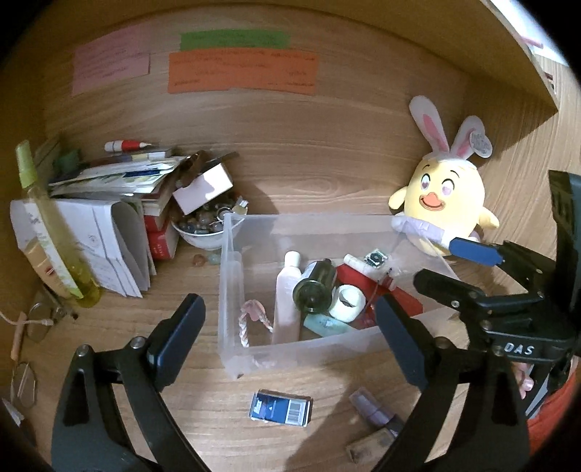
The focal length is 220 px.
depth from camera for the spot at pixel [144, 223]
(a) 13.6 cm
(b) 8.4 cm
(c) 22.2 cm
(c)
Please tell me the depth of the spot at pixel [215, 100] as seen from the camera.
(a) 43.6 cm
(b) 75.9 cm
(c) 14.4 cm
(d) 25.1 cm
(d)
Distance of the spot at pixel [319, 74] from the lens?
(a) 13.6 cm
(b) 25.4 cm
(b)
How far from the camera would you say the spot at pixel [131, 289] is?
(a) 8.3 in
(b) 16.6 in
(a)
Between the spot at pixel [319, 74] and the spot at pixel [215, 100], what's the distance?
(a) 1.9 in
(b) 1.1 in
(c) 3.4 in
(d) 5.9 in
(d)
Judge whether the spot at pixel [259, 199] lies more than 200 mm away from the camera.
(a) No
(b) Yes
(b)
